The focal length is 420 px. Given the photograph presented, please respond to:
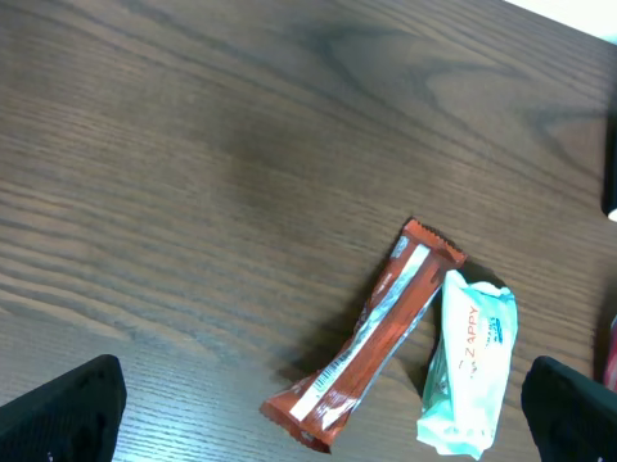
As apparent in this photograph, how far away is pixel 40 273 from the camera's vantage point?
0.905 ft

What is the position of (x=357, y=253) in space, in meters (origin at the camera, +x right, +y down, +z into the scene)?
(0.037, 0.017, 0.310)

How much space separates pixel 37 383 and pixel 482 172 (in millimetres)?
351

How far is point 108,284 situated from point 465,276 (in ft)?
0.848

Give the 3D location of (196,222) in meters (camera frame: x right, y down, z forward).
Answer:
(-0.078, -0.006, 0.296)

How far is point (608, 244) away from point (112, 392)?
39.2cm

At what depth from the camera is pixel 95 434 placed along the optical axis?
0.283 feet

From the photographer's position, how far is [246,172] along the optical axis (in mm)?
306

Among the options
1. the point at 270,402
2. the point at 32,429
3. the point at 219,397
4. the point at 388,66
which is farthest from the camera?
the point at 388,66

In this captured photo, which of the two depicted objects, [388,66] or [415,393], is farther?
[388,66]

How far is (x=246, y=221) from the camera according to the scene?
301mm

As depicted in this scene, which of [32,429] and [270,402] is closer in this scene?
[32,429]

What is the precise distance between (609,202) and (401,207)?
192mm

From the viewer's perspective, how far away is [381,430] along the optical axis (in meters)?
0.295

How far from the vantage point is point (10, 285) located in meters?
0.272

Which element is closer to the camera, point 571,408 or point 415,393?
point 571,408

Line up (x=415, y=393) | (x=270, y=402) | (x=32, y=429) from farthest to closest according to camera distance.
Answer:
1. (x=415, y=393)
2. (x=270, y=402)
3. (x=32, y=429)

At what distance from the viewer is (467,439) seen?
25.7 centimetres

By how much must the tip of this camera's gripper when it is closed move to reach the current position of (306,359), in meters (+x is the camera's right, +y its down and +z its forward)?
(-0.004, 0.057, 0.198)

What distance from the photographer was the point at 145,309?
283mm

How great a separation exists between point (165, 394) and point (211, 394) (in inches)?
1.17

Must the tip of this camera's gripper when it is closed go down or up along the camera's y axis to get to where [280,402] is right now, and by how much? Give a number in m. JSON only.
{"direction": "down", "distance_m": 0.072}

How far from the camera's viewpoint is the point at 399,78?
0.335 m

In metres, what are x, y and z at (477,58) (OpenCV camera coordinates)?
(0.144, -0.147, 0.349)

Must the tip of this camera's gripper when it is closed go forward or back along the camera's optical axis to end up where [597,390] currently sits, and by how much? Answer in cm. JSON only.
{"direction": "back", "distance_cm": 2.4}

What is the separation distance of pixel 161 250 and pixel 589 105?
380mm

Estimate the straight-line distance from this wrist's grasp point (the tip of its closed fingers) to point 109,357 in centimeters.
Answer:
4.7
